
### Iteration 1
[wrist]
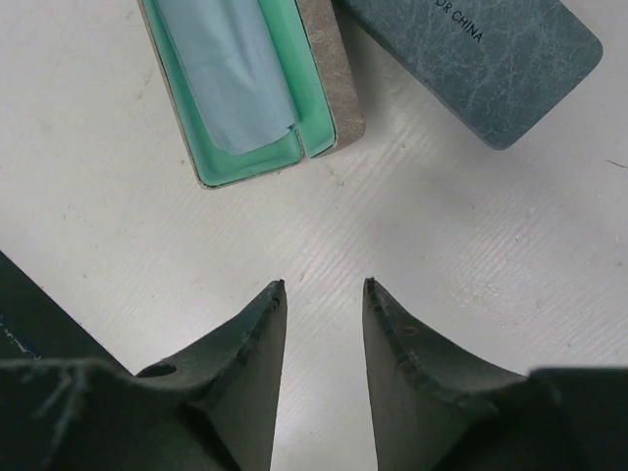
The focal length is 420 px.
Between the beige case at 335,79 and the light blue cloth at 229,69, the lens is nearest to the beige case.
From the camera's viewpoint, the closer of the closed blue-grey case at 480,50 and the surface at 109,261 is the closed blue-grey case at 480,50.
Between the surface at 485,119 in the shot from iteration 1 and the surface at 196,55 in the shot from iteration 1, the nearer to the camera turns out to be the surface at 485,119 in the shot from iteration 1.

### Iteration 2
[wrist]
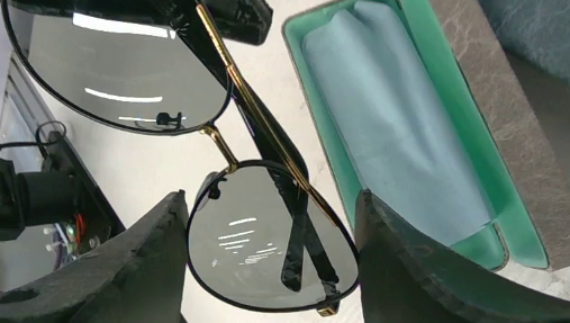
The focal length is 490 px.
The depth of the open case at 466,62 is 17.9cm.
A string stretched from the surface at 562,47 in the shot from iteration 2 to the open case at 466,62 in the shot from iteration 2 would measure 4.1cm.

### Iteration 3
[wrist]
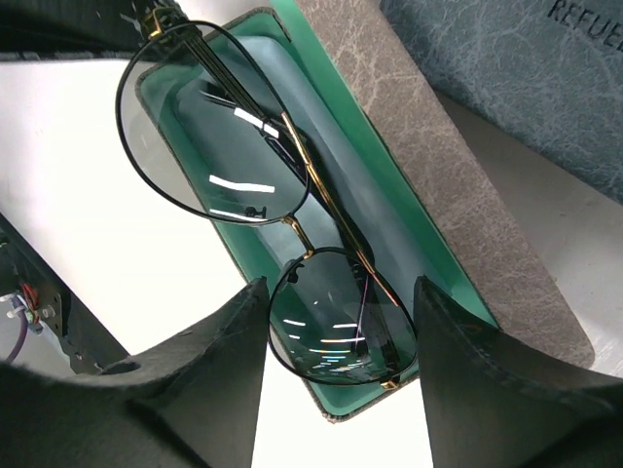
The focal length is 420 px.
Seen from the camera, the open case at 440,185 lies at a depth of 11.2cm.
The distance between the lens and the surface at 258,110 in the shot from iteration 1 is 26.6cm.
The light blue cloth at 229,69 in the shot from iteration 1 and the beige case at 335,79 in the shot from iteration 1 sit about 9.6cm from each other.
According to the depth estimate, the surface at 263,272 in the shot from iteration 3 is 15.3cm from the camera.
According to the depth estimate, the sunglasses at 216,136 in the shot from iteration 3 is 13.3cm from the camera.
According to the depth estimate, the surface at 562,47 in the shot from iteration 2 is 18.5cm from the camera.
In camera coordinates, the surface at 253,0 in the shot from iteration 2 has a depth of 14.6cm.
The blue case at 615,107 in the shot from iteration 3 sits 9.2cm from the camera.
